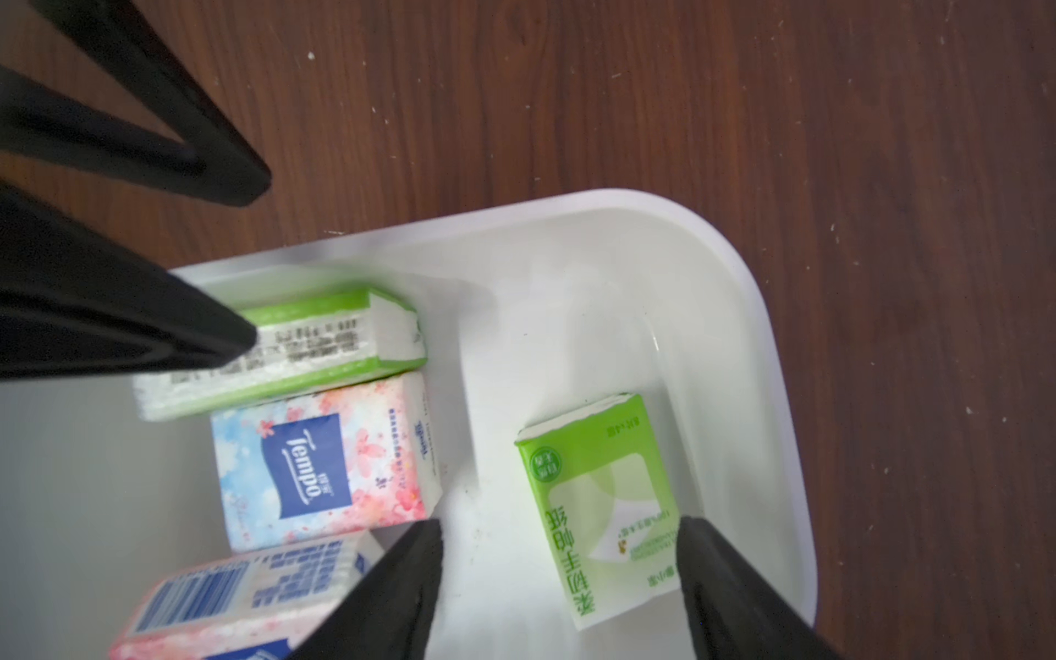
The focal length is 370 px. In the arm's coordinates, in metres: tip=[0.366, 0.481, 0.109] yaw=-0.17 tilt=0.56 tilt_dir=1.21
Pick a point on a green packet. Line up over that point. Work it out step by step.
Green packet: pixel (592, 459)
Going straight down, the gripper lands at: (537, 485)
Offset right in the picture ≈ 0.022 m
Offset up in the picture ≈ 0.009 m
Picture right, in the arm's axes = (cos(yaw), sin(yaw)) = (cos(-0.17), sin(-0.17)) = (0.986, -0.169)
Picture up, in the arm's axes = (-sin(yaw), cos(yaw)) = (0.169, 0.986)
Move = offset right × picture right + offset up × picture up = 0.022 × (0.986, -0.169) + 0.009 × (0.169, 0.986) = (0.023, 0.005) m
Goal = tip + move = (0.366, 0.481) + (0.023, 0.005) = (0.389, 0.486) m
Length of the move = √(0.023² + 0.005²) = 0.024 m
Lined up before the move (within 0.02 m)? 0.024 ≥ 0.02, so no
